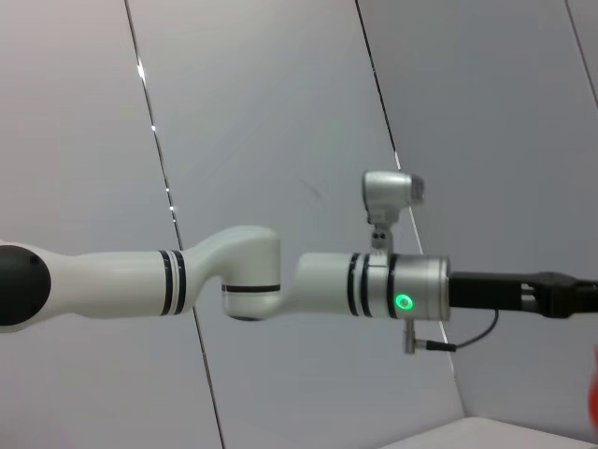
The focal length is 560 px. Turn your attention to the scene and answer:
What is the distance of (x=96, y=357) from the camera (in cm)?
82.2

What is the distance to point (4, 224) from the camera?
2.677 ft

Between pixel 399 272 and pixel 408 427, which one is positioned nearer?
pixel 399 272

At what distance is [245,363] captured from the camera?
0.88 m

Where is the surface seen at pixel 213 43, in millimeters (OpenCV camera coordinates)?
(-155, -308, 961)

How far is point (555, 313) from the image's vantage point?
0.46m

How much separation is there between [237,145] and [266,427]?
17.80 inches

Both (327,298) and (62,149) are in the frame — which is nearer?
(327,298)

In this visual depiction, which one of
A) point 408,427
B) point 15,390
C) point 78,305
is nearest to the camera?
point 78,305

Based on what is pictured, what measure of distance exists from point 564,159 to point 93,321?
2.208ft

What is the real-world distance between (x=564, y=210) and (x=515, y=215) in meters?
0.08

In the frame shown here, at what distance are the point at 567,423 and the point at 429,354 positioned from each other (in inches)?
10.22

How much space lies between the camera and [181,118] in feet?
3.02

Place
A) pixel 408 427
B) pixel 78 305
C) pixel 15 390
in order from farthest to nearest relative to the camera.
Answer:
pixel 408 427 > pixel 15 390 > pixel 78 305

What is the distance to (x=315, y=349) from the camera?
91.5cm

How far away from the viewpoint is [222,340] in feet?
2.88

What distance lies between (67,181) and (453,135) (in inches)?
23.17

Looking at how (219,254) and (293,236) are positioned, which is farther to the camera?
(293,236)

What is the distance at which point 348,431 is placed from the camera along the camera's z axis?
902 millimetres

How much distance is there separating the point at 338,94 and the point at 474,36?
278 mm

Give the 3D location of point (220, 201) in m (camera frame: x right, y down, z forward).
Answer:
(-0.137, -0.039, 0.917)

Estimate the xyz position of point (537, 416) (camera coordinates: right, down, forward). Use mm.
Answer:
(323, 265, 794)

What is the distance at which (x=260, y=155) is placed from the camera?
95.2cm
